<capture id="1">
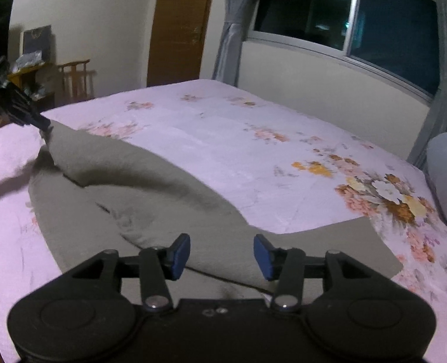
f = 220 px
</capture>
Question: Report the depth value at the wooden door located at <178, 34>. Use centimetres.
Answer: 180.9

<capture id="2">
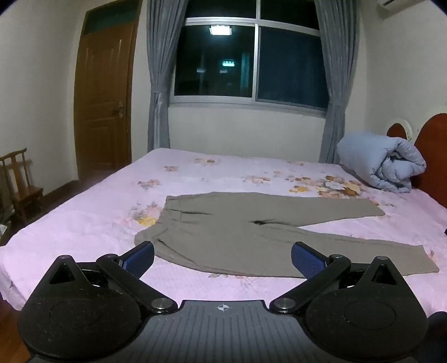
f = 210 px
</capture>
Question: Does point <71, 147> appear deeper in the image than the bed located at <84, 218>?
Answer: yes

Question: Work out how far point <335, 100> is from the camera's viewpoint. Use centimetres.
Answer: 163.5

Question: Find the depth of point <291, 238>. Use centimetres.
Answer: 51.3

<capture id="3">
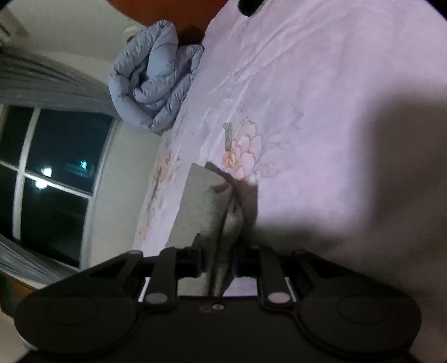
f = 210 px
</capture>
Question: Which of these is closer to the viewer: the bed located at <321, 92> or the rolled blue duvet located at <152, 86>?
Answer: bed

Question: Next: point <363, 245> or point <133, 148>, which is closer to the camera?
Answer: point <363, 245>

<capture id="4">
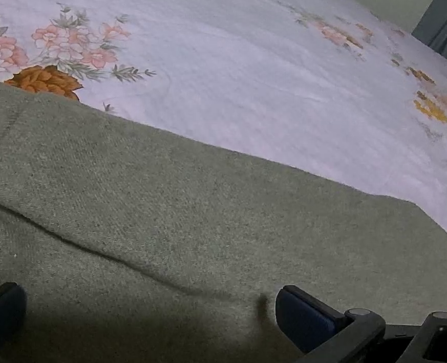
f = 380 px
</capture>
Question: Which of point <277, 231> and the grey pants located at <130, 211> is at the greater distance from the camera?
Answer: point <277, 231>

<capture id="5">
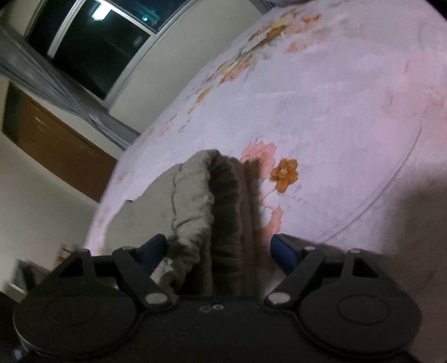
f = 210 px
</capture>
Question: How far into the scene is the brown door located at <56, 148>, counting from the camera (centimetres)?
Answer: 175.4

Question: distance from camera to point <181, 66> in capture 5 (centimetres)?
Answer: 139.0

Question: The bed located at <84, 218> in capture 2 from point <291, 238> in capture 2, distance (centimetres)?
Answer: 61.3

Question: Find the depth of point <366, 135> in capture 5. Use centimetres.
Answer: 12.2

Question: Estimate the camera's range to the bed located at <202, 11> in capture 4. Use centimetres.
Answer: 41.8

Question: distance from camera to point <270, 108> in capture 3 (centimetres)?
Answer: 14.6

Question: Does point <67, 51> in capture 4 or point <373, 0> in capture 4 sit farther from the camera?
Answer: point <373, 0> in capture 4

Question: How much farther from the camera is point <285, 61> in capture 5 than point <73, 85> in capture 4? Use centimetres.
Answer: 4.2

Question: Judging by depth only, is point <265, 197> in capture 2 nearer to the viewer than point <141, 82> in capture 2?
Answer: yes

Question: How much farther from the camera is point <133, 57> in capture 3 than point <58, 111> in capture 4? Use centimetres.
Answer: 44.6

